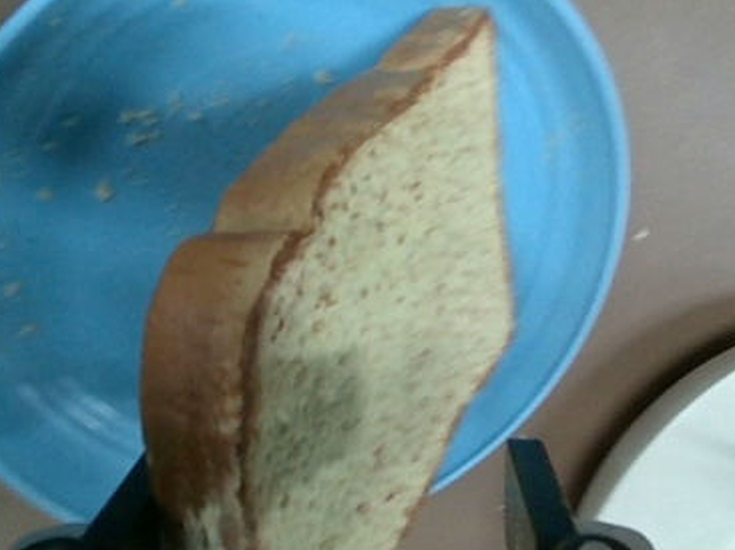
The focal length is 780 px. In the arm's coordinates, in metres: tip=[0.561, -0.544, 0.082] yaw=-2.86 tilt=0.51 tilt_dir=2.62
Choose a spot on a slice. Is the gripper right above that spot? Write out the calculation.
Slice: pixel (352, 354)
Where the gripper would land: (347, 473)
Gap right in the picture ≈ 0.004 m
Gap up in the picture ≈ 0.028 m
Picture right, in the arm's axes = (cos(yaw), sin(yaw)) = (cos(-2.86), sin(-2.86)) = (-0.961, -0.278)
Picture up, in the arm's axes = (-sin(yaw), cos(yaw)) = (0.278, -0.961)
Move = gap right × picture right + gap up × picture up = 0.004 × (-0.961, -0.278) + 0.028 × (0.278, -0.961) = (0.004, -0.028) m
Goal = tip + move = (0.561, -0.544) + (0.004, -0.028) = (0.565, -0.572) m
Length of the move = √(0.004² + (-0.028)²) = 0.028 m
Lined up (within 0.02 m)? 0.028 ≥ 0.02, so no
